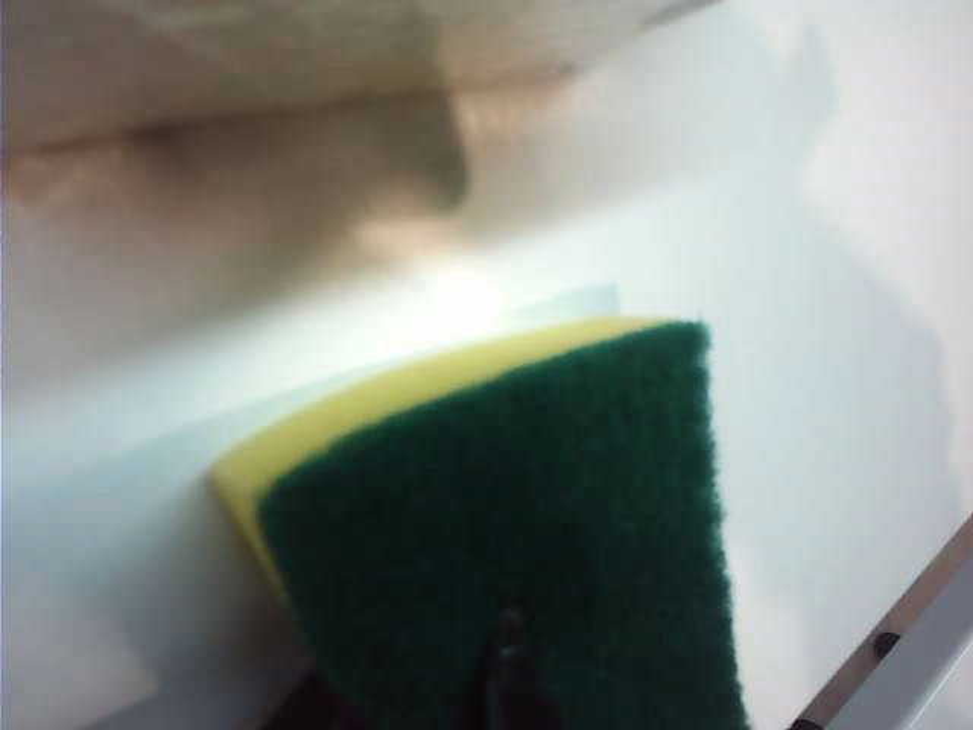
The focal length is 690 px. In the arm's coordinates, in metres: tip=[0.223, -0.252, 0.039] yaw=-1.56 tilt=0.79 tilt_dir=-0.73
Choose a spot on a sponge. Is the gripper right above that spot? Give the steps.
Sponge: at (525, 472)
Spot straight below the gripper: (432, 643)
Error right in the image ≈ 0.009 m
Error up in the image ≈ 0.023 m
Image right, in the arm's axes = (cos(yaw), sin(yaw)) = (cos(-1.56), sin(-1.56)) = (0.011, -1.000)
Image up, in the arm's axes = (-sin(yaw), cos(yaw)) = (1.000, 0.011)
Move = error right × image right + error up × image up = 0.009 × (0.011, -1.000) + 0.023 × (1.000, 0.011) = (0.023, -0.009) m
New position = tip + move = (0.223, -0.252) + (0.023, -0.009) = (0.246, -0.261) m
Distance to move = √(0.023² + (-0.009)²) = 0.025 m
Lined up (within 0.02 m)? 0.025 ≥ 0.02, so no
